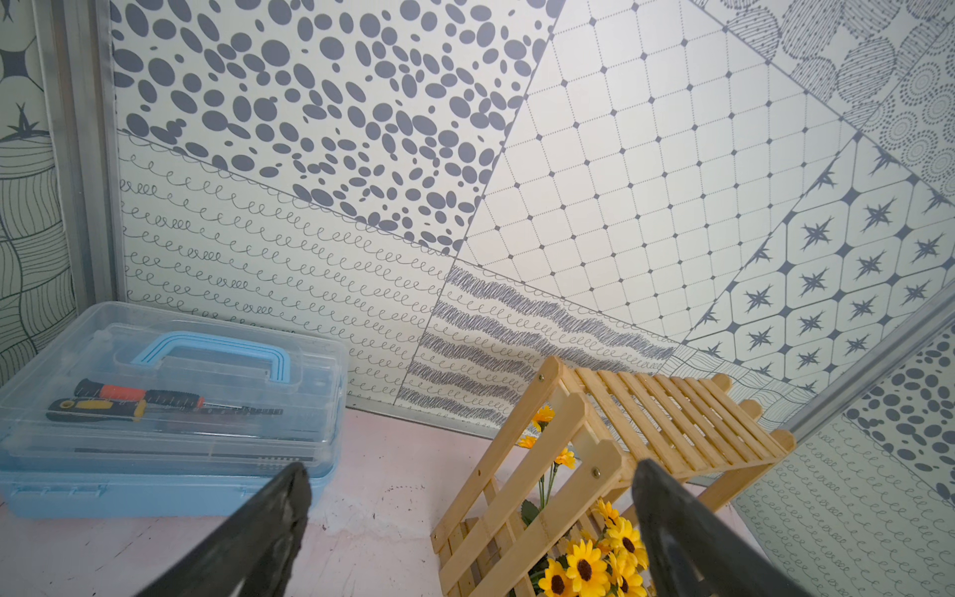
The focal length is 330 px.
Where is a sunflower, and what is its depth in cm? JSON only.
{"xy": [585, 564], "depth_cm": 27.7}
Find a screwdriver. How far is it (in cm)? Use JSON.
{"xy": [174, 399], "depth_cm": 32.7}
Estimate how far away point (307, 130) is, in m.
0.362
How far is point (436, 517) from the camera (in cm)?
43.6
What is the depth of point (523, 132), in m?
0.385
